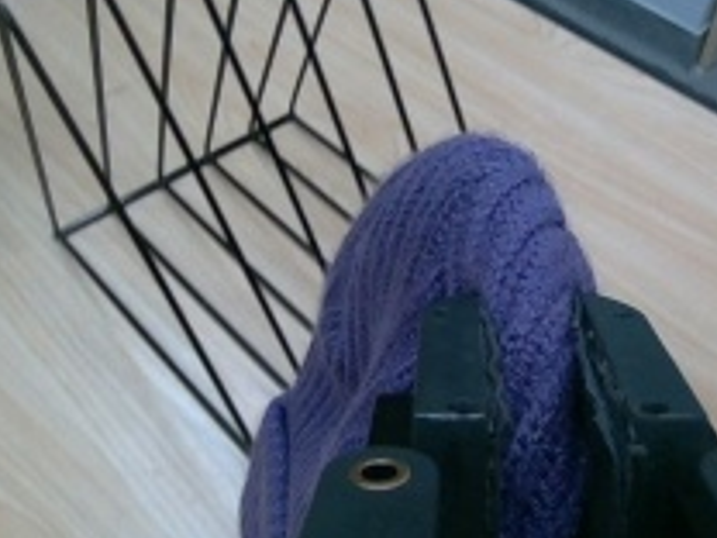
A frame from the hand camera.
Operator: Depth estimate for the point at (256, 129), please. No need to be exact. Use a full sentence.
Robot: Seen from the camera, the point at (256, 129) lies at a depth of 477 millimetres.
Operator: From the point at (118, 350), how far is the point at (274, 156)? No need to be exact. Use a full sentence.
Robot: The real-world distance between the point at (118, 350) and the point at (274, 156) is approximately 146 millimetres.
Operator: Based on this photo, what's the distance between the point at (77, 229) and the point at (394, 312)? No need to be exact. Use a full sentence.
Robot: Measured point to point, the point at (77, 229) and the point at (394, 312) are 343 millimetres apart.
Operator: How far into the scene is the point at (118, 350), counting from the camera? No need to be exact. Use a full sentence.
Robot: Along the camera's viewing axis, the point at (118, 350) is 381 millimetres out.
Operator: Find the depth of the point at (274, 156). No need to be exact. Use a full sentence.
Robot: The camera sees the point at (274, 156) at a depth of 458 millimetres.
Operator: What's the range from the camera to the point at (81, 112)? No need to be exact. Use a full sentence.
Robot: From the look of it, the point at (81, 112) is 504 millimetres from the camera.
